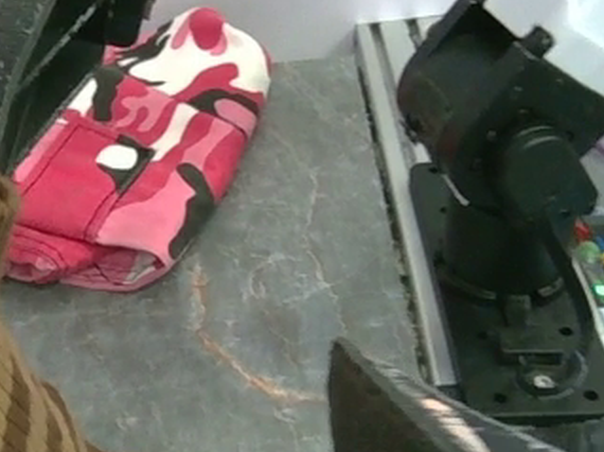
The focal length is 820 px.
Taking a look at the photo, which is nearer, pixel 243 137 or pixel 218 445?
pixel 218 445

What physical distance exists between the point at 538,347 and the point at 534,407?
0.03 meters

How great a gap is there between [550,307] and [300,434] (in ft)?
0.48

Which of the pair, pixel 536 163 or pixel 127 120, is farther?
pixel 127 120

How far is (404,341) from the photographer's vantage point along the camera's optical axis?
0.45 meters

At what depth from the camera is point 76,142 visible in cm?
52.6

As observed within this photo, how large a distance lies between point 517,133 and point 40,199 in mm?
271

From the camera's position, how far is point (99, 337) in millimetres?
453

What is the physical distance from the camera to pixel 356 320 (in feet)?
1.51

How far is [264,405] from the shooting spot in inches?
16.43

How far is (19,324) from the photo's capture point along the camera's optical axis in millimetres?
464

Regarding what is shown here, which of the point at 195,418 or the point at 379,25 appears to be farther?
the point at 379,25

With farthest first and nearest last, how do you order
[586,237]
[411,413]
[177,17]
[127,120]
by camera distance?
[177,17], [127,120], [586,237], [411,413]

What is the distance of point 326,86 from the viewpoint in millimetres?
647

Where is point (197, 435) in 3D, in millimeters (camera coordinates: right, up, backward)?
(-52, -105, -404)

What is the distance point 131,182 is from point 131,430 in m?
0.17

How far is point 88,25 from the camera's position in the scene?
0.708ft

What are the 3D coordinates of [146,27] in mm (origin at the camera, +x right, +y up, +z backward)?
(-132, 169, -688)

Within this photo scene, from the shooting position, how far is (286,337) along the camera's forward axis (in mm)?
452

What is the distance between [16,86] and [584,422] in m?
0.32

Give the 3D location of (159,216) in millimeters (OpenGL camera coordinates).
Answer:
(-84, 6, -478)

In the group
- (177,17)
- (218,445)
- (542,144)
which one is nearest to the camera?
(542,144)

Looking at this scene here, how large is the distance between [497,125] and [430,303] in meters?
0.13
